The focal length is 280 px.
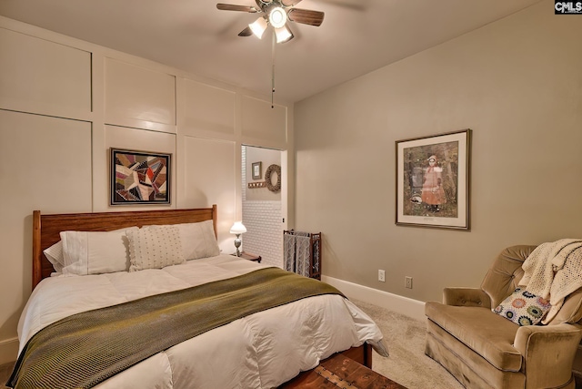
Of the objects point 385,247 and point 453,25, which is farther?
point 385,247

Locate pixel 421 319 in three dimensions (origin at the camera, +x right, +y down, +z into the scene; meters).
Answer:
(1.38, 1.32, 2.98)

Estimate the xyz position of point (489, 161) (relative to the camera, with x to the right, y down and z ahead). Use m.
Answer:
(1.78, -0.29, 2.52)

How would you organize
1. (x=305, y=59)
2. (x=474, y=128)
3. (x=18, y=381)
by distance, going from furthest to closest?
(x=305, y=59), (x=474, y=128), (x=18, y=381)

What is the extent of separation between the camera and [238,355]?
4.60 ft

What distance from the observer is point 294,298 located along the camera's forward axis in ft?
5.97

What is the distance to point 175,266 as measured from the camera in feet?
8.62

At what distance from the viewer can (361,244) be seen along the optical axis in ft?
11.8

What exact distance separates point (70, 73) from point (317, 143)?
2948 mm

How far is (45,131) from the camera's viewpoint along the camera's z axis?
2.56 meters

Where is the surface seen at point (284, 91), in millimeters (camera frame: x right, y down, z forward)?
(-99, -1495, 4090)

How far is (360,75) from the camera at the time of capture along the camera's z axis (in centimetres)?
356

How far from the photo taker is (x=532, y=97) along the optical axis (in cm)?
230

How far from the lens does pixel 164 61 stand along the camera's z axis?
3.19m

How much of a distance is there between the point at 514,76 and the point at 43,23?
13.5 ft

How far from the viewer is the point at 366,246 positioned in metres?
3.54

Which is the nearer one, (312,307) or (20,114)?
(312,307)

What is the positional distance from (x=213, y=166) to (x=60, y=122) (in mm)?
1583

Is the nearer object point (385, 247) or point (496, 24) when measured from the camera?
point (496, 24)

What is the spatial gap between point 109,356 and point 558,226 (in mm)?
3020

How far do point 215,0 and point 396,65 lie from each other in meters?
2.07

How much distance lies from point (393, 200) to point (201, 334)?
101 inches

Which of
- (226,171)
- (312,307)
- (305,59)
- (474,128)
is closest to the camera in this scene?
(312,307)
